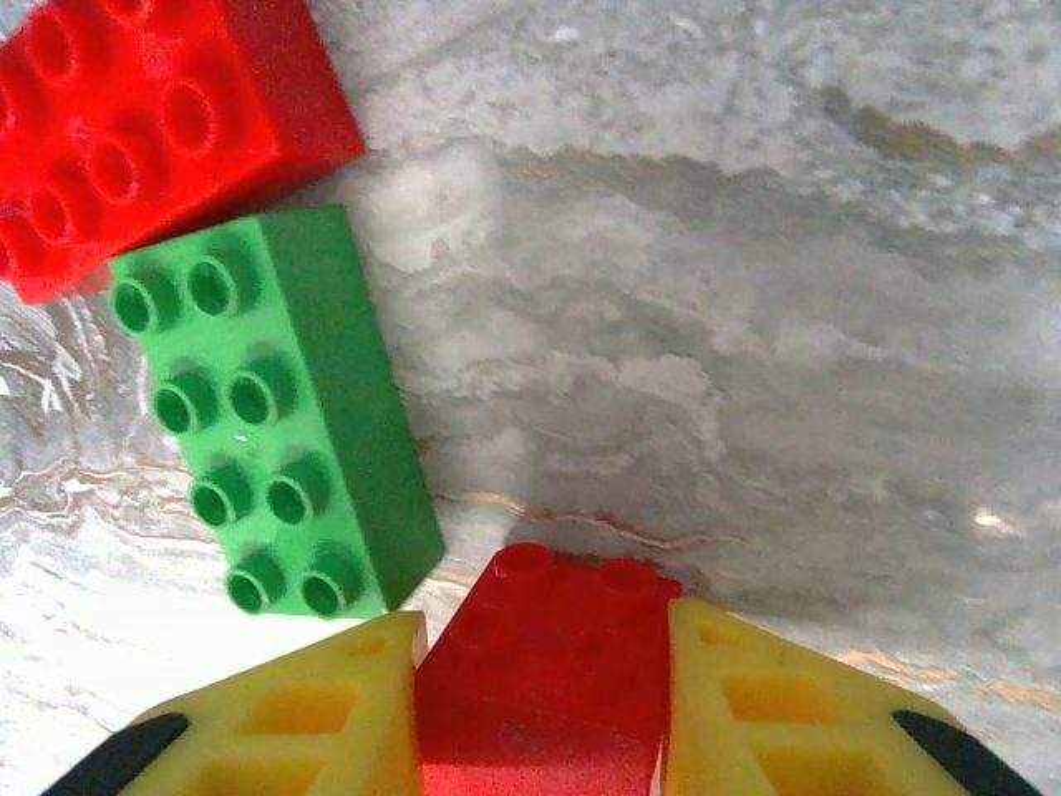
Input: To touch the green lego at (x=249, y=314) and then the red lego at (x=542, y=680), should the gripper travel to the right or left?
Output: Right.
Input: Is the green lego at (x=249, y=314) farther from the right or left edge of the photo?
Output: Right.
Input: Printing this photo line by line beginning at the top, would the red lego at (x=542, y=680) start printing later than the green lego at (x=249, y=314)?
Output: Yes.
